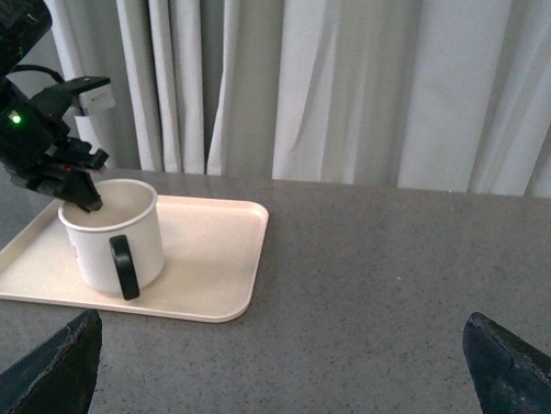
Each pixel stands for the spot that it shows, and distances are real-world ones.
The distance from pixel <274, 254> to pixel <178, 44> is 322 mm.
Compared with pixel <90, 371>, pixel <178, 44> is farther from the lens by 518 mm.
The direct distance between pixel <316, 11> and pixel <261, 383> works out to 425 mm.
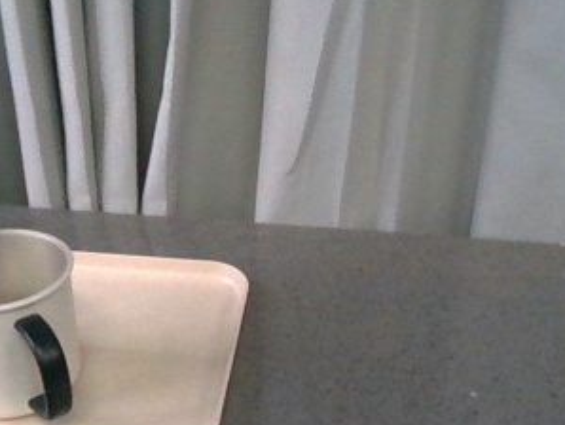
The distance from pixel <203, 359> to pixel <404, 238> is 251 mm.
The direct distance between pixel <334, 264> and pixel <492, 35> works out to 214 mm.
